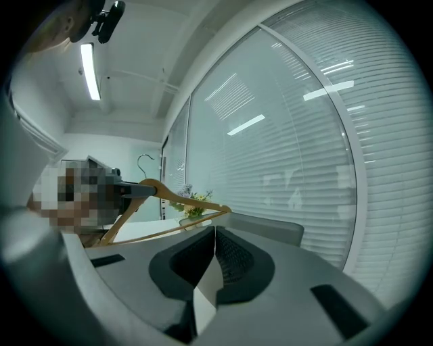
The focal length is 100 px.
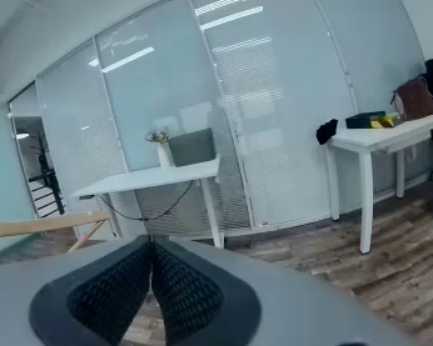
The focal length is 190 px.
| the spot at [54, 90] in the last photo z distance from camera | 1.58m |
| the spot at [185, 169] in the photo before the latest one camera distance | 1.01m |
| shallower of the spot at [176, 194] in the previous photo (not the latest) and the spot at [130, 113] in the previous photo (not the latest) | the spot at [176, 194] in the previous photo (not the latest) |
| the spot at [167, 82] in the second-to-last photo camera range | 1.52m |
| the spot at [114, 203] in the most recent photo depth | 1.88m |
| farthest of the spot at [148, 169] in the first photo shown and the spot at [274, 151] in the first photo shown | the spot at [148, 169] in the first photo shown |
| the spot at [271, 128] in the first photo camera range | 0.37m |
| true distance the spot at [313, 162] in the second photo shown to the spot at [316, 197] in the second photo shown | 0.33m |
